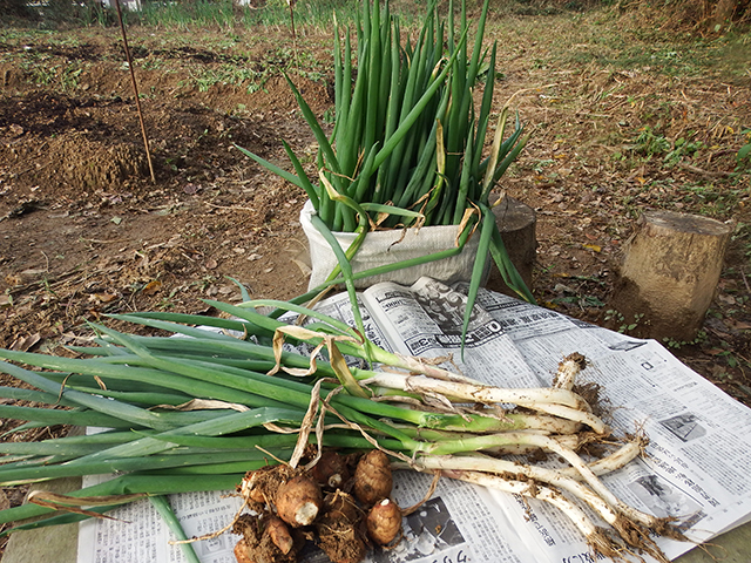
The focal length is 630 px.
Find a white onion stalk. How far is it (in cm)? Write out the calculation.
Position in the image: (477, 391)
Edge pixels: (362, 381), (584, 402)
Size in pixels = √((584 − 362)² + (402 − 381)²) = 223 px
Real size ≈ 30.8 cm
Distance from the camera = focal length × real size / size in pixels = 630 × 30.8 / 223 = 87.0 cm
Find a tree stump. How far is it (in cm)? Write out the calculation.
Position in the image: (669, 275)
Edge pixels: (641, 337), (696, 216)
Size in pixels = √((696 − 641)² + (337 − 216)²) = 133 px
Real size ≈ 26.9 cm
Distance from the camera = focal length × real size / size in pixels = 630 × 26.9 / 133 = 127.4 cm
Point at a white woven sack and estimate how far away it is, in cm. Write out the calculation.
Position in the image: (392, 252)
Edge pixels: (310, 248), (488, 262)
Size in pixels = √((488 − 310)² + (262 − 248)²) = 179 px
Real size ≈ 33.3 cm
Distance from the camera = focal length × real size / size in pixels = 630 × 33.3 / 179 = 117.2 cm
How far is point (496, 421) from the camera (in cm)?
85.4
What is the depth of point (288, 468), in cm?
77.7
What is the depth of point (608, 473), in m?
0.87
